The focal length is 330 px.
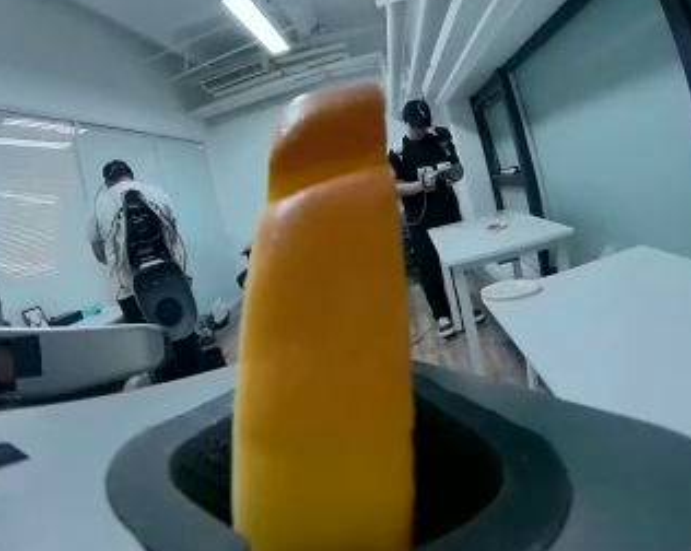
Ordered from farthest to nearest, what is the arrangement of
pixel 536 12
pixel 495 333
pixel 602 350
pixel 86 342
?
1. pixel 495 333
2. pixel 536 12
3. pixel 602 350
4. pixel 86 342

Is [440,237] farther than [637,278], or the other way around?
[440,237]

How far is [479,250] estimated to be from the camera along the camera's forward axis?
1450mm

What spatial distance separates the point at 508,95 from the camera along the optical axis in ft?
6.62

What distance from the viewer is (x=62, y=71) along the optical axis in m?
2.01

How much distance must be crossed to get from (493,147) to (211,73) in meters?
3.62

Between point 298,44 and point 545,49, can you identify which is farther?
point 298,44

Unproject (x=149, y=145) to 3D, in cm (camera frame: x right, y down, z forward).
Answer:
(-226.5, -141.1, 325.0)

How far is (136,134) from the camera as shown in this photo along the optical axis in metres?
3.04

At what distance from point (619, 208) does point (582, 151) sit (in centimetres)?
38.4

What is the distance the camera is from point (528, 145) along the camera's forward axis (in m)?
2.09

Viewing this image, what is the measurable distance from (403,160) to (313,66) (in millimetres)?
2409

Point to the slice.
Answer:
(320, 372)

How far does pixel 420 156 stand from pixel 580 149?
3.315 ft

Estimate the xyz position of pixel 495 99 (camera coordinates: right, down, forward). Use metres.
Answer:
(1.310, -1.465, 2.426)

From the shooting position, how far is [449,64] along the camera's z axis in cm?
225.6

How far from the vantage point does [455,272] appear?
4.780 ft

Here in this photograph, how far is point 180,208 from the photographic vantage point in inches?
147.30
